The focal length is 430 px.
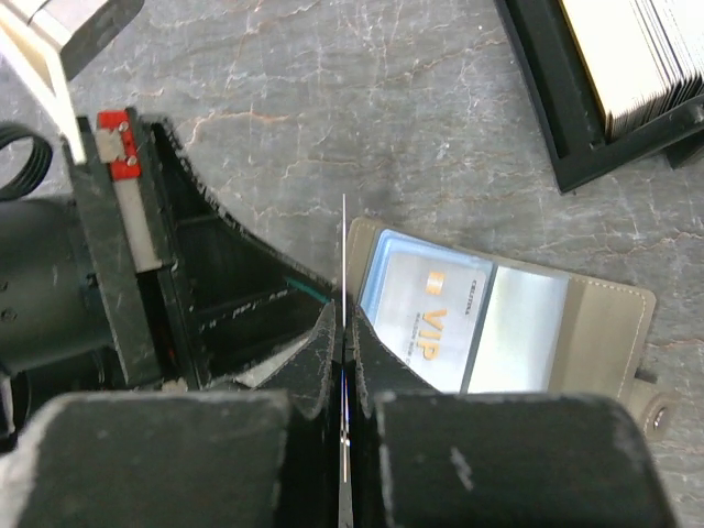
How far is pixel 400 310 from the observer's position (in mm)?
222

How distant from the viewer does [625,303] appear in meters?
0.212

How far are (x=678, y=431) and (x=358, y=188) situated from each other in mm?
208

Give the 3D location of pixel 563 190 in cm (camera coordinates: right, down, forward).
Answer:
(9.8, -3.4, 19.7)

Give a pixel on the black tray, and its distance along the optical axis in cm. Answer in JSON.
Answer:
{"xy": [572, 138], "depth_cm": 19.1}

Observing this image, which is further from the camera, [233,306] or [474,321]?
[474,321]

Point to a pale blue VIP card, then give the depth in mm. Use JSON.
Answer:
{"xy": [424, 319], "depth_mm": 225}

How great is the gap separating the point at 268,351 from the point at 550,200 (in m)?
0.164

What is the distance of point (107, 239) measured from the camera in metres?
0.128

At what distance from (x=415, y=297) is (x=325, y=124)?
0.134m

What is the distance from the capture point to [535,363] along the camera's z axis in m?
0.226

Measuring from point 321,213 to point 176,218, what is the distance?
131 mm

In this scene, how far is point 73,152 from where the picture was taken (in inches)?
4.84

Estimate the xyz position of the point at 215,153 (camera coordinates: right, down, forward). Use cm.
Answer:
(-9.9, -8.3, 31.7)

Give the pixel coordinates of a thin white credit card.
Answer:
(343,248)

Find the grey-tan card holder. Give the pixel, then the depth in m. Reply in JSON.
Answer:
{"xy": [611, 330], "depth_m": 0.213}

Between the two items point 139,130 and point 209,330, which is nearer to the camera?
point 139,130

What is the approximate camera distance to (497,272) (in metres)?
0.234

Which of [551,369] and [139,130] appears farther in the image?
[551,369]

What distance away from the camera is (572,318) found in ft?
0.723

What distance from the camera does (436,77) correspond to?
0.256m
